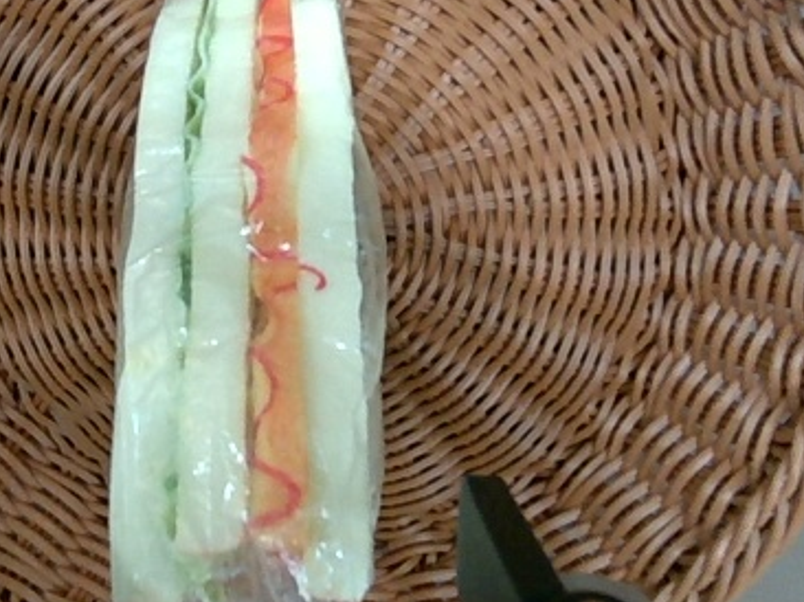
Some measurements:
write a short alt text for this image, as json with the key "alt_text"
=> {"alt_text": "a plastic-wrapped layered sandwich lying in a brown wicker basket, with a dark gripper finger at the bottom edge"}
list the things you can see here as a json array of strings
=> ["wrapped sandwich", "brown woven basket", "dark gripper finger", "grey surface"]
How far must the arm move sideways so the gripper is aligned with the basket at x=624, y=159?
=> 4.3 inches right
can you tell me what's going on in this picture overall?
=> a sandwich in clear plastic wrap is lying in a brown woven basket, with its layers of white bread, green filling and orange filling with red squiggles facing up. a dark gripper finger pokes in at the bottom of the view, and a bit of grey surface shows in the lower right corner.
